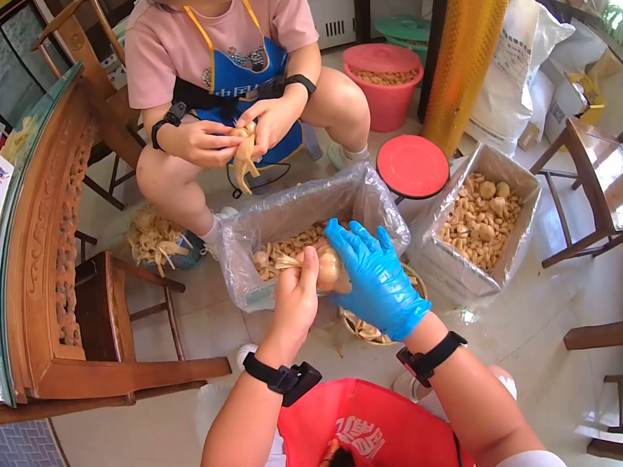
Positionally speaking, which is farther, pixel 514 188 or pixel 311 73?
pixel 514 188

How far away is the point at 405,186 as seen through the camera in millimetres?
711

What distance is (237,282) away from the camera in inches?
24.84

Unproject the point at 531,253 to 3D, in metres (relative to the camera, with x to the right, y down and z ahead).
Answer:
(0.822, 0.086, 0.757)

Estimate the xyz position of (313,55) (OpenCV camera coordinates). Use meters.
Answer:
(-0.002, -0.381, 0.487)

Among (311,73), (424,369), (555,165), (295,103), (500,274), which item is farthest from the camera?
(555,165)

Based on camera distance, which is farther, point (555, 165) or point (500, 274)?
point (555, 165)

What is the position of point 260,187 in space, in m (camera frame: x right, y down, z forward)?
(-0.207, -0.186, 1.060)

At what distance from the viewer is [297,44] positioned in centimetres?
48.0

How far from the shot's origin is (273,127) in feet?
1.287

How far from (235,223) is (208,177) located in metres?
0.455

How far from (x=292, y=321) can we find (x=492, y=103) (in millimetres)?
991

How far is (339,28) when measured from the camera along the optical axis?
1.128 m

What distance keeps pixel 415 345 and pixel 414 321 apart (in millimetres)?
29

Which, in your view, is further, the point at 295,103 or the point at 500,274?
the point at 500,274

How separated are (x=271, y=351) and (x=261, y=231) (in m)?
0.500

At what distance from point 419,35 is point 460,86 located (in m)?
0.507

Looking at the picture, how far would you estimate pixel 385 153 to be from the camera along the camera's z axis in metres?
0.766

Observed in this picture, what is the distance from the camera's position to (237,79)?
558 millimetres

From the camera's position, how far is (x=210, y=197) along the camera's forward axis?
104.9cm

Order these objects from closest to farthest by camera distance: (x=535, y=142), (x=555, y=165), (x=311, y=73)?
1. (x=311, y=73)
2. (x=555, y=165)
3. (x=535, y=142)

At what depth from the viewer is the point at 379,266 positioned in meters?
0.329

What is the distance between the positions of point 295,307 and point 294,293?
0.018 meters
